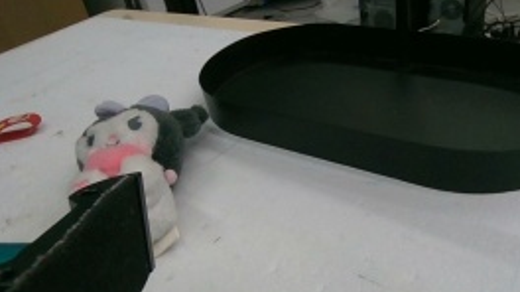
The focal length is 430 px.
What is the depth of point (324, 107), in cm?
34.2
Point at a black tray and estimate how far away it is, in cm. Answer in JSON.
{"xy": [450, 113], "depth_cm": 31.0}
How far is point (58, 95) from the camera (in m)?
0.441
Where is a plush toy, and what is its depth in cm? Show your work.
Location: (130, 143)
Edge pixels: (77, 156), (177, 180)
Size in the image = sqrt((177 - 77)^2 + (180 - 156)^2) = 103 px
Actual size: about 5.8 cm
Depth = focal length * actual size / size in the image = 430 * 5.8 / 103 = 24.2 cm
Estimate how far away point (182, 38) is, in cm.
53.3
